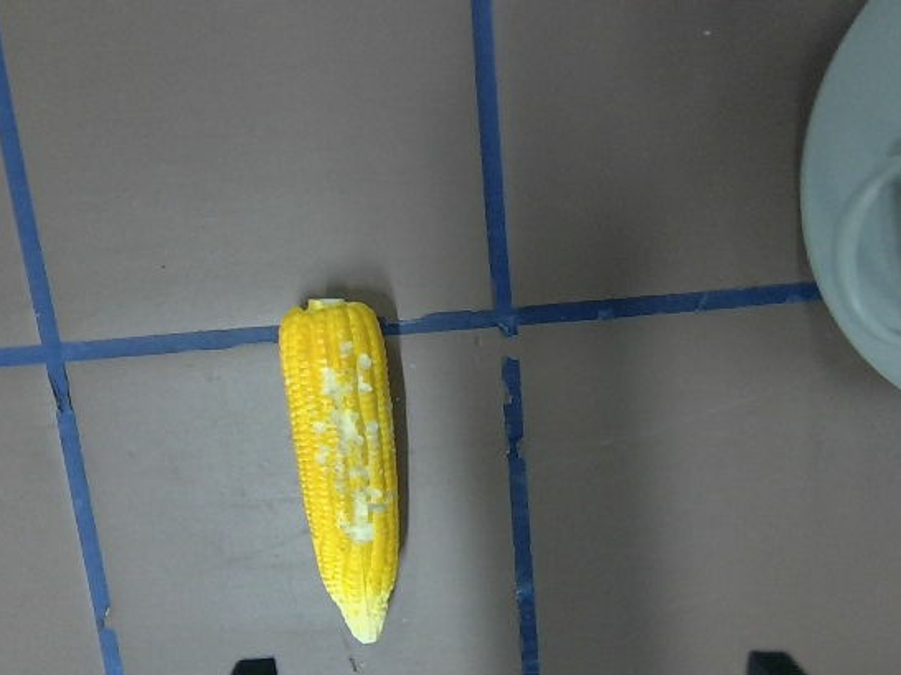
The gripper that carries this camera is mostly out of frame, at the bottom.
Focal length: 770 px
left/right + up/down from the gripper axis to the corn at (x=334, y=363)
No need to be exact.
Left 7 cm, up 5 cm.
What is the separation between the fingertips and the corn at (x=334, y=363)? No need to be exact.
Roughly 22 cm.
